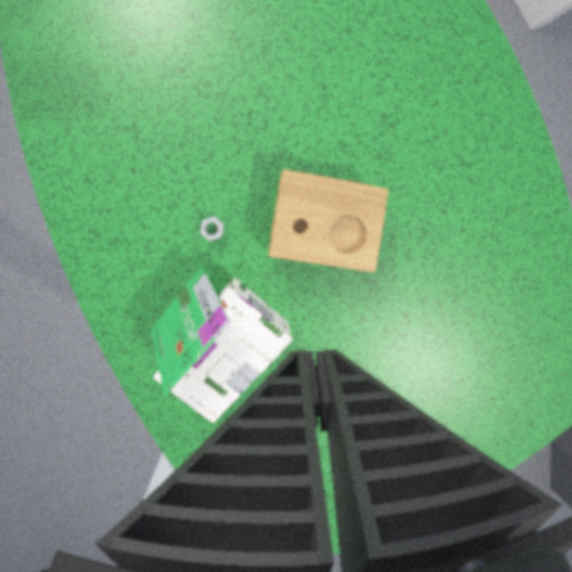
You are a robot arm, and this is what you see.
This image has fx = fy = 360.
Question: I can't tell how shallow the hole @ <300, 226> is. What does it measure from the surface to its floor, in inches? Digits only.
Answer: 0.5

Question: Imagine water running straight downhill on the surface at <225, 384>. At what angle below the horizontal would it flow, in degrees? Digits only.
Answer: 0

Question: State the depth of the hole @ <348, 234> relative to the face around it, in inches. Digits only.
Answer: 0.3

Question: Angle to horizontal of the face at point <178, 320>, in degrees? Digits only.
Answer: 64

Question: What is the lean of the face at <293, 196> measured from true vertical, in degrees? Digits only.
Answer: 90

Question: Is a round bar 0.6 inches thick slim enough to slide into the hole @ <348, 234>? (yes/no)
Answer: yes

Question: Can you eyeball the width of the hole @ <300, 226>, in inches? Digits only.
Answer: 0.5

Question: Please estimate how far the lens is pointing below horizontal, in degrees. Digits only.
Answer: 79

